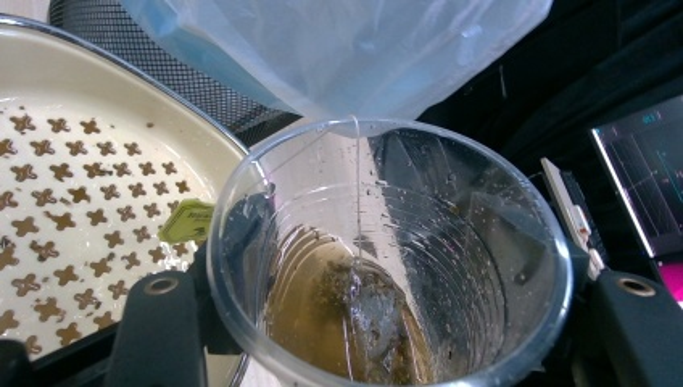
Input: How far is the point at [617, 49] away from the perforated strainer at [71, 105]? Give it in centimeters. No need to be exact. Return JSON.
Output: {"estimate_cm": 206}
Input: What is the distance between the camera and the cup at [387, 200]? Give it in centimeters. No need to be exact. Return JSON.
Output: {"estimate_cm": 15}
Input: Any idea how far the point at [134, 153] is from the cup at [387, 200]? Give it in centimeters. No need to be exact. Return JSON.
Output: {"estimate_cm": 12}
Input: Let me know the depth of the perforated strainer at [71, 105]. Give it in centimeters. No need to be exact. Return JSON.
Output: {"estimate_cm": 15}
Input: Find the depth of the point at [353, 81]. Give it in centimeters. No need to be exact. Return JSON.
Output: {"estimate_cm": 15}
